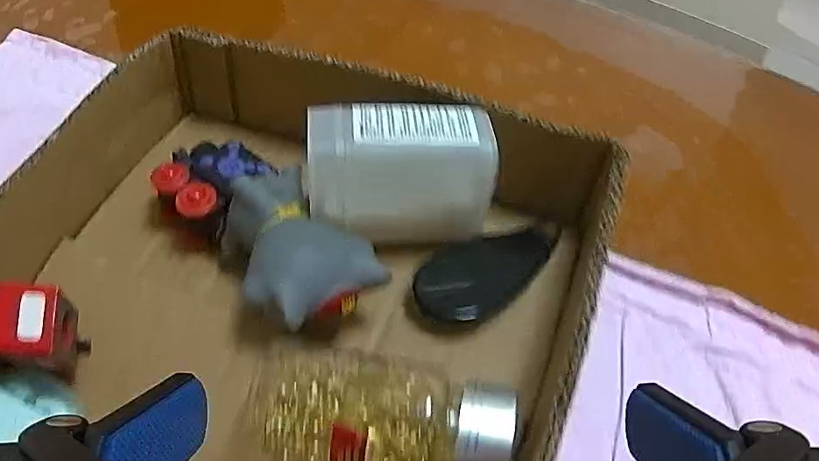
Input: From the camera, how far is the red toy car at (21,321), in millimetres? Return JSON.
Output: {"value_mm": 219}
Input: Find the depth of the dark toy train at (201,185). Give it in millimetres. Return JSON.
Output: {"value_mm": 296}
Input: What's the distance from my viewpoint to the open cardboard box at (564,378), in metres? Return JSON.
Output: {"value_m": 0.213}
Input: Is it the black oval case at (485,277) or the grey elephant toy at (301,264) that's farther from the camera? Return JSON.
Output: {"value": "black oval case"}
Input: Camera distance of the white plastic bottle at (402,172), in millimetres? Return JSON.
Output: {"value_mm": 283}
